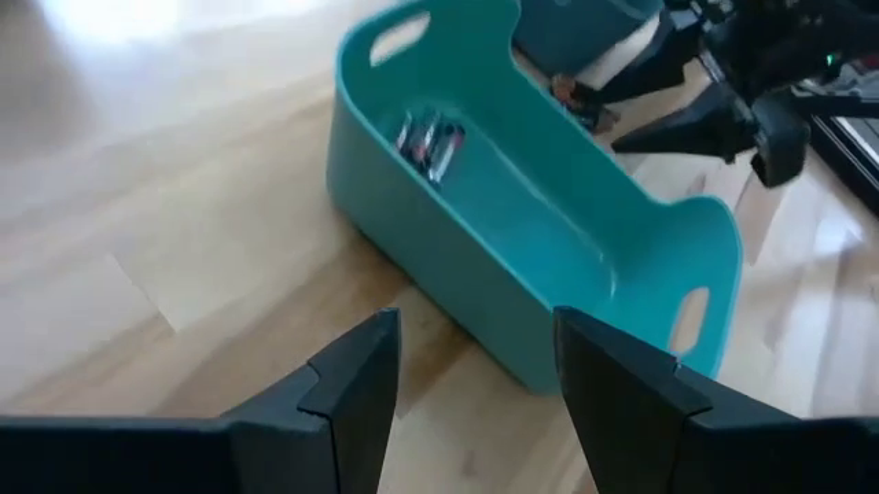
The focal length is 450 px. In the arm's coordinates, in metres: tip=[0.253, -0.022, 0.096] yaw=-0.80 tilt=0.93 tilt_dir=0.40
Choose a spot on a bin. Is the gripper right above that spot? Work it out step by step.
Bin: pixel (550, 261)
Going straight down, the gripper lands at: (356, 402)
Error right in the image ≈ 0.114 m
Error up in the image ≈ 0.091 m
Image right, in the arm's axes = (cos(yaw), sin(yaw)) = (cos(-0.80), sin(-0.80)) = (0.697, -0.717)
Image up, in the arm's axes = (-sin(yaw), cos(yaw)) = (0.717, 0.697)
Move = error right × image right + error up × image up = 0.114 × (0.697, -0.717) + 0.091 × (0.717, 0.697) = (0.145, -0.018) m
New position = tip + move = (0.253, -0.022) + (0.145, -0.018) = (0.398, -0.040) m
Length of the move = √(0.145² + (-0.018)²) = 0.146 m
Lined up (within 0.02 m)? 0.146 ≥ 0.02, so no
